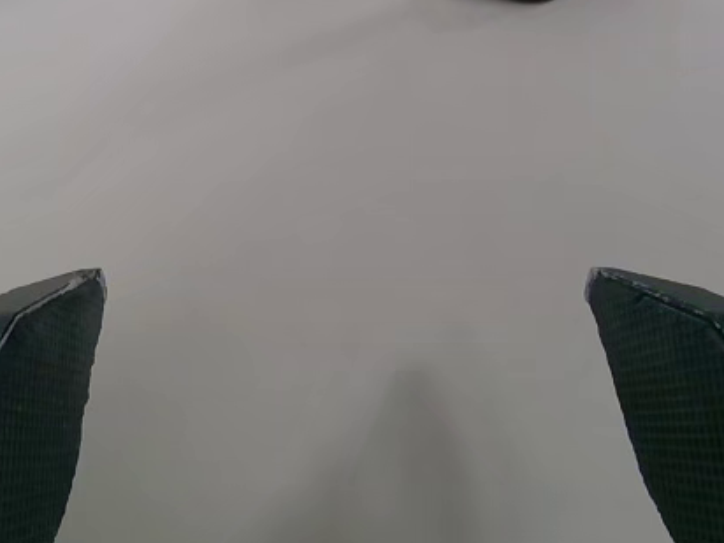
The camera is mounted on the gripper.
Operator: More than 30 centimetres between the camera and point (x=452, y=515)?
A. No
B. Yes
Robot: A
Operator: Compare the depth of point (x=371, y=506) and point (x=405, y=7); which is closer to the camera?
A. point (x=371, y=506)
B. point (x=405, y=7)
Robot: A
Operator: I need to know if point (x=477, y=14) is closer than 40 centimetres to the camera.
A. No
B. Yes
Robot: B
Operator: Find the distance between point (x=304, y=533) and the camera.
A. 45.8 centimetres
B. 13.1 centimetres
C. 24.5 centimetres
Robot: B
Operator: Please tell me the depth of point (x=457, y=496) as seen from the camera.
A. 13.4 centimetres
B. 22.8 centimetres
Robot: A
